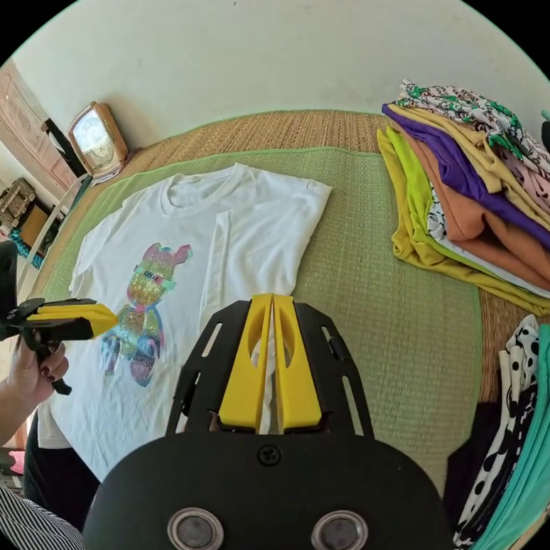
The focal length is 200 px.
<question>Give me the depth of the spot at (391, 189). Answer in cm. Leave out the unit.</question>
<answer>28.0</answer>
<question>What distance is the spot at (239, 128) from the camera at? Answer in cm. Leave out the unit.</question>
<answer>48.4</answer>
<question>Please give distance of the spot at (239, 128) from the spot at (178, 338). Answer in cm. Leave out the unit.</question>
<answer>56.1</answer>
